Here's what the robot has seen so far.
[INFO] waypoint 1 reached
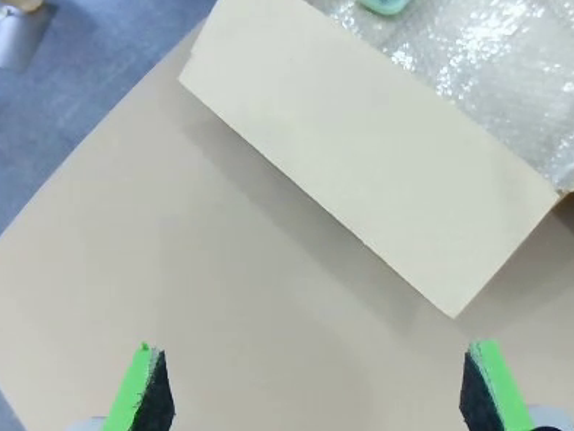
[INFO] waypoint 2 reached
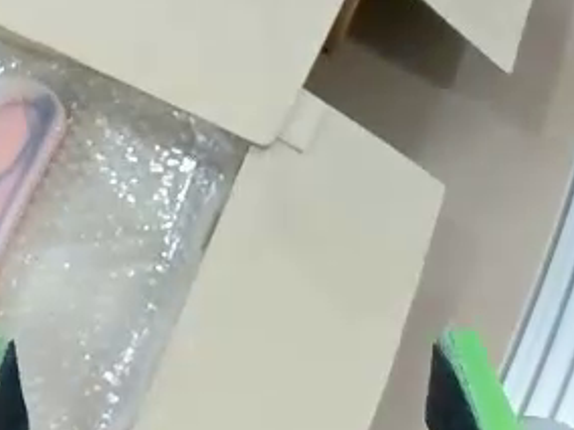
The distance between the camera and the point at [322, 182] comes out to 386 mm.
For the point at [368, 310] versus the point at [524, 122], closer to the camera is the point at [368, 310].
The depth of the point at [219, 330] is 347 mm.
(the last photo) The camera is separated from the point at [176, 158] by 469 mm.
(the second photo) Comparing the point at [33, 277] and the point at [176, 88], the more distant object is the point at [33, 277].
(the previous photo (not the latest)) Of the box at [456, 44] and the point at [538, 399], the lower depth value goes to the point at [538, 399].
